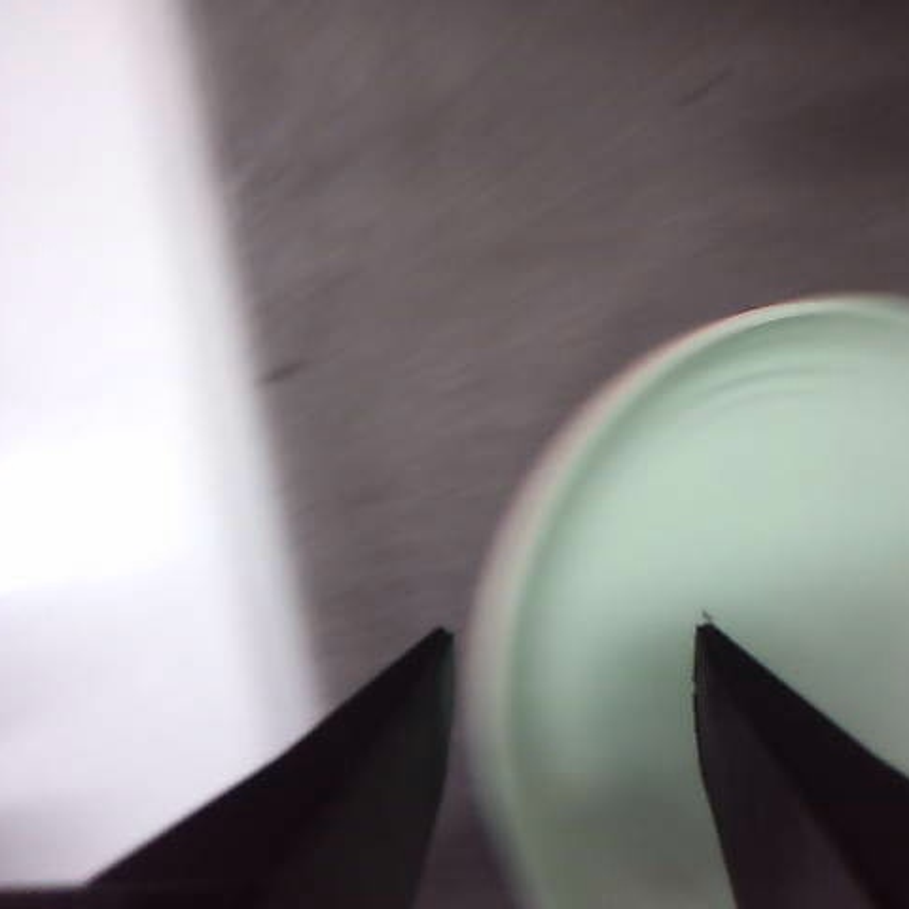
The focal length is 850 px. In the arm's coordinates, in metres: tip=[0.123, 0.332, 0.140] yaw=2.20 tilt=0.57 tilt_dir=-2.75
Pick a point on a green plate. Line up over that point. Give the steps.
Green plate: pixel (839, 567)
Where the gripper would land: (511, 634)
Gap right in the picture: about 0.098 m
Gap up in the picture: about 0.020 m
Picture right, in the arm's axes = (cos(yaw), sin(yaw)) = (cos(2.20), sin(2.20)) = (-0.589, 0.808)
Picture up, in the arm's axes = (-sin(yaw), cos(yaw)) = (-0.808, -0.589)
Move = gap right * picture right + gap up * picture up = 0.098 * (-0.589, 0.808) + 0.020 * (-0.808, -0.589) = (-0.074, 0.067) m
Target = tip + move = (0.123, 0.332) + (-0.074, 0.067) = (0.049, 0.399) m
Distance to move = sqrt((-0.074)^2 + 0.067^2) = 0.100 m
Lined up to begin with (within 0.02 m)? 0.100 >= 0.02, so no
